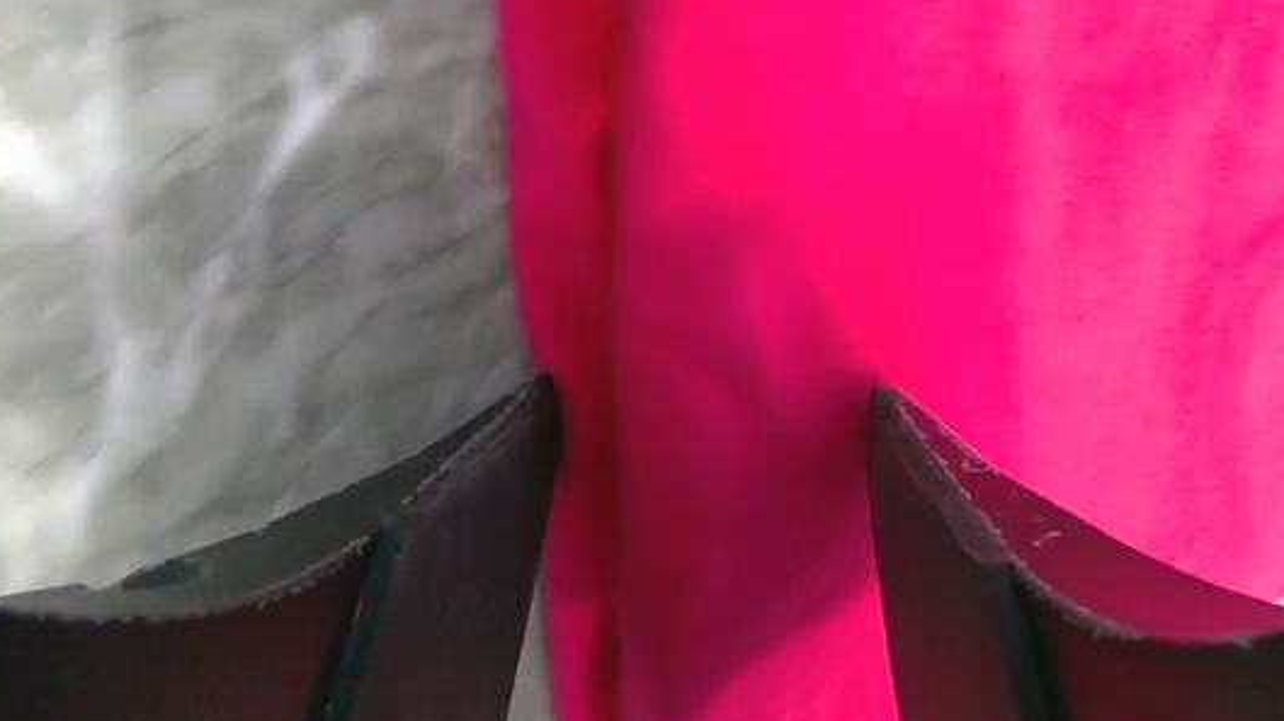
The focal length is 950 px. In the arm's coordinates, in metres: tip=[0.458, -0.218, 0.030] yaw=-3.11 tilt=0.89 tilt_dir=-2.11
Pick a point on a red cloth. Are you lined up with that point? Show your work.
Red cloth: pixel (1035, 69)
Spot straight below the gripper: (706, 405)
Error right in the image ≈ 0.069 m
Error up in the image ≈ 0.055 m
Image right, in the arm's axes = (cos(yaw), sin(yaw)) = (cos(-3.11), sin(-3.11)) = (-1.000, -0.032)
Image up, in the arm's axes = (-sin(yaw), cos(yaw)) = (0.032, -1.000)
Move = error right × image right + error up × image up = 0.069 × (-1.000, -0.032) + 0.055 × (0.032, -1.000) = (-0.067, -0.057) m
Goal = tip + move = (0.458, -0.218) + (-0.067, -0.057) = (0.391, -0.275) m
Distance to move = √((-0.067)² + (-0.057)²) = 0.088 m
Lined up (within 0.02 m)? 0.088 ≥ 0.02, so no
